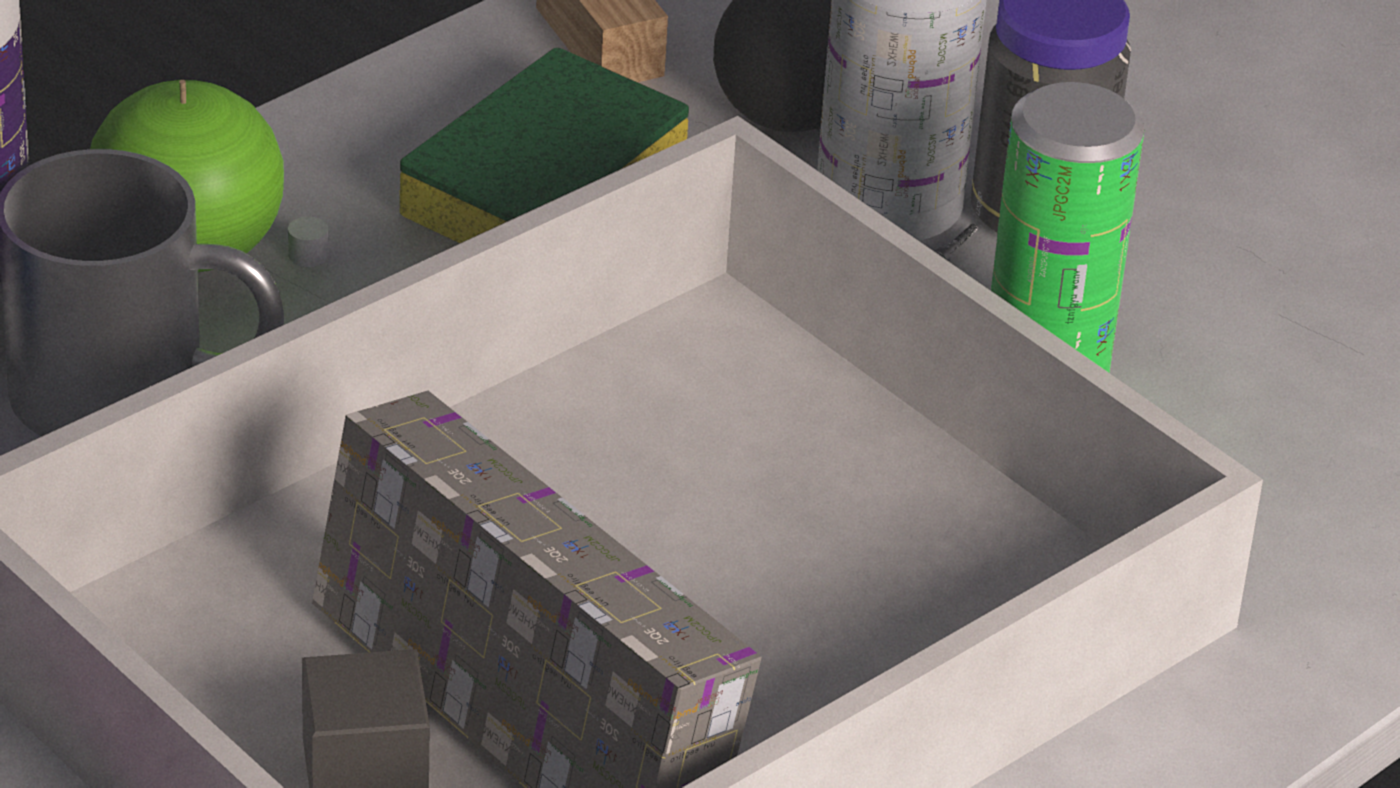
camera-to-can @ (1069, 212) distance ... 1.7 metres
the bolt @ (956, 242) camera distance ... 1.8 metres
deeper of the sponge @ (535, 145) and the box @ (523, 611) ... The sponge
camera-to-spot at (322, 437) distance ... 1.7 metres
farther object (the spot at (972, 738) | the spot at (565, 110)) ... The spot at (565, 110)
